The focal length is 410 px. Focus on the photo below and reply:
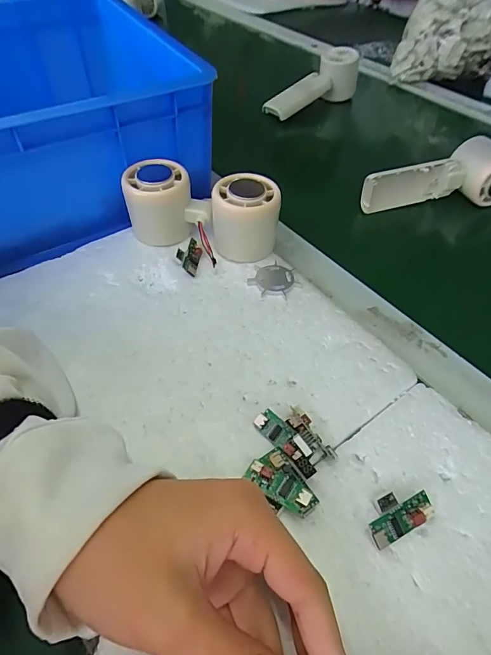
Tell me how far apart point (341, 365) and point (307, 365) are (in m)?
0.02

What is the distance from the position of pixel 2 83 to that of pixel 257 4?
82.4cm

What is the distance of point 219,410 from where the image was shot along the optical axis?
264 millimetres

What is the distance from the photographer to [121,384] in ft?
0.90

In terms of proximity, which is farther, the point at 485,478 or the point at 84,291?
the point at 84,291

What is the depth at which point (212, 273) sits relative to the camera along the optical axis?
342 millimetres

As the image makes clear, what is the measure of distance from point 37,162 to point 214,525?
289mm

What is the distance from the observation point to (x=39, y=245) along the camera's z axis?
36.0 centimetres

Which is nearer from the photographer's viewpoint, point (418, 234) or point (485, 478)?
point (485, 478)

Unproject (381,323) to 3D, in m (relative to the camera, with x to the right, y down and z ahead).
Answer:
(0.110, -0.003, 0.329)

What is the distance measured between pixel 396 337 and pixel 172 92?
25.6cm

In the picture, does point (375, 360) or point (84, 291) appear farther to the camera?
point (84, 291)

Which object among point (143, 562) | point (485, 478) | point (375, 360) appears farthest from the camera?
point (375, 360)

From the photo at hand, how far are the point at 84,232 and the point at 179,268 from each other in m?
0.11

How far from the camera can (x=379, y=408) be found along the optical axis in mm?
268

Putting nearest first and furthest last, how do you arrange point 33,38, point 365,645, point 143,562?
point 143,562 → point 365,645 → point 33,38

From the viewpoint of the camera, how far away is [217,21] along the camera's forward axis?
99.1 centimetres

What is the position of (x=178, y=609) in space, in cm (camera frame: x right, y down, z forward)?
(-2.4, 9.9, 14.3)

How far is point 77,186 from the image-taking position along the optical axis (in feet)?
1.13

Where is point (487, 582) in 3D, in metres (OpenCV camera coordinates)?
(0.123, 0.129, 0.206)

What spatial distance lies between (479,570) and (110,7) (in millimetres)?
584

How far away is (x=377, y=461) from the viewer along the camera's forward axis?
0.25m

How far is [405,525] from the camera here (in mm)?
217
